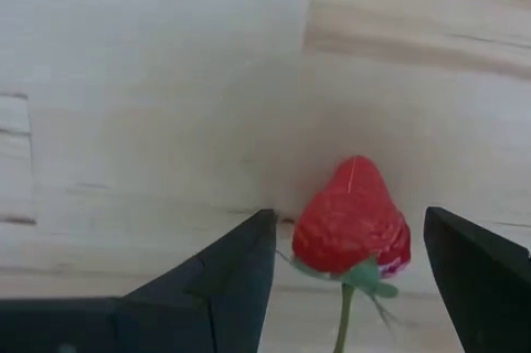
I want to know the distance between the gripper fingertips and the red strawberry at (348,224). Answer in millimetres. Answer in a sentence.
Measured at the fingertips, my distance to the red strawberry at (348,224) is 21 millimetres.
